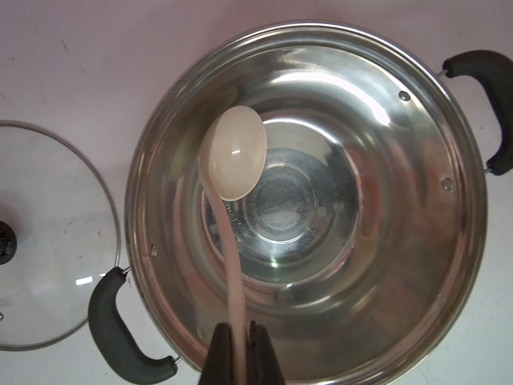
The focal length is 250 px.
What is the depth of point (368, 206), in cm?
29.2
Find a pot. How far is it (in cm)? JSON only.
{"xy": [429, 225], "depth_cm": 22.2}
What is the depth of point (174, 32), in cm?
28.5
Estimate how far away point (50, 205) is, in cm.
29.3
